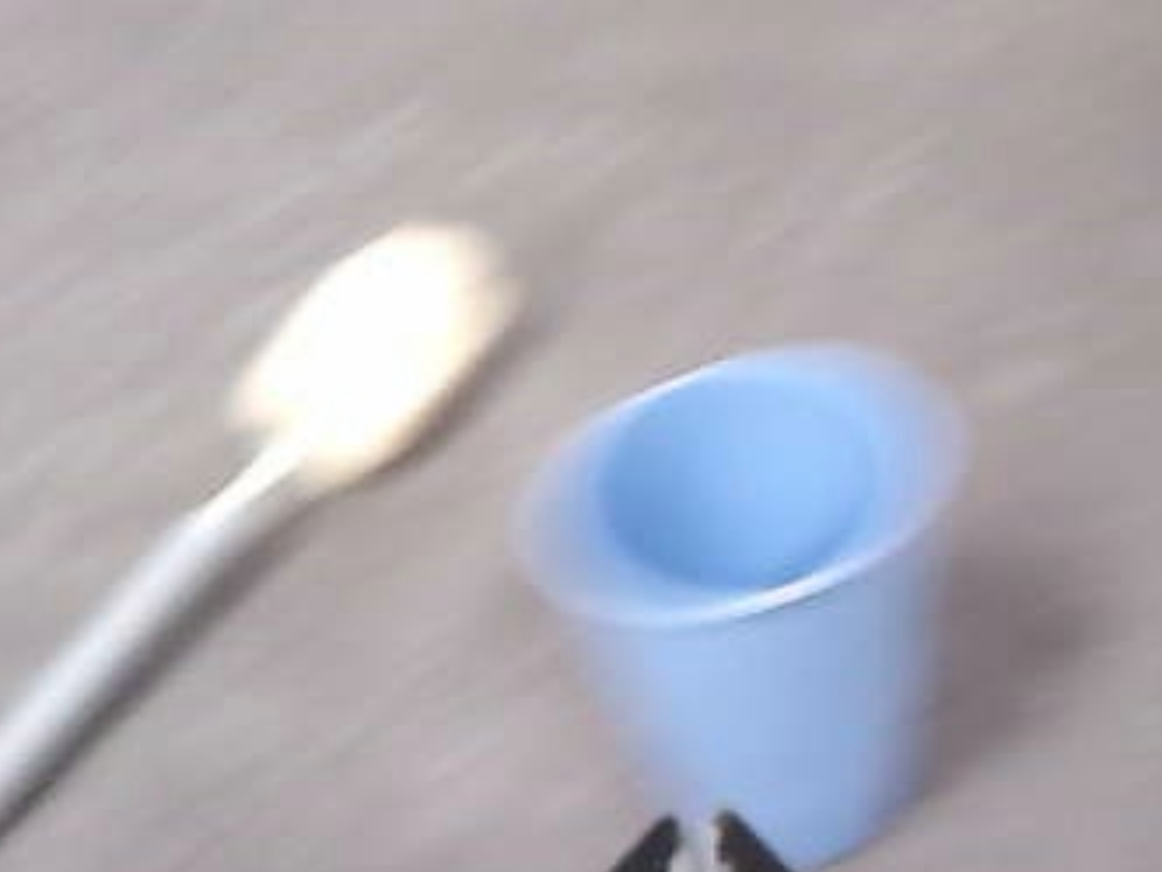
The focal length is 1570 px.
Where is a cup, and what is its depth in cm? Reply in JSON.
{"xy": [729, 541], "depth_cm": 38.1}
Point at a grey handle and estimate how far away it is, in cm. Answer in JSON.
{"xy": [54, 716], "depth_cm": 47.2}
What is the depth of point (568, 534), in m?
0.354
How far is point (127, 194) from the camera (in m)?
0.737
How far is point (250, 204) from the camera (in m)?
0.706
